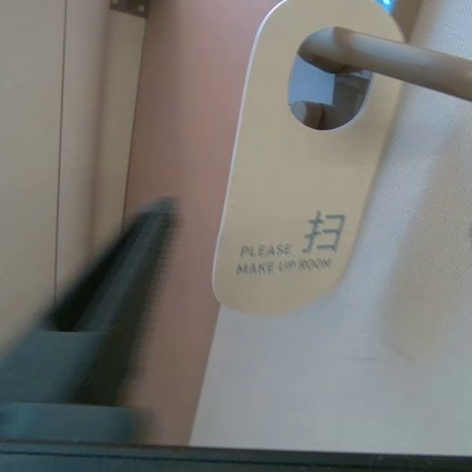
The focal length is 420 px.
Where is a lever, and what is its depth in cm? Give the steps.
Pixel: (423, 68)
Edge pixels: (410, 83), (418, 47)
Apparent size = sqrt((418 - 410)^2 + (83 - 47)^2) = 37 px
Real size ≈ 1.5 cm
Distance from the camera = focal length * real size / apparent size = 420 * 1.5 / 37 = 17.0 cm
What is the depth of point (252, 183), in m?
0.214
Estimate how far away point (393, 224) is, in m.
0.272
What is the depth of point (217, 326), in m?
0.428
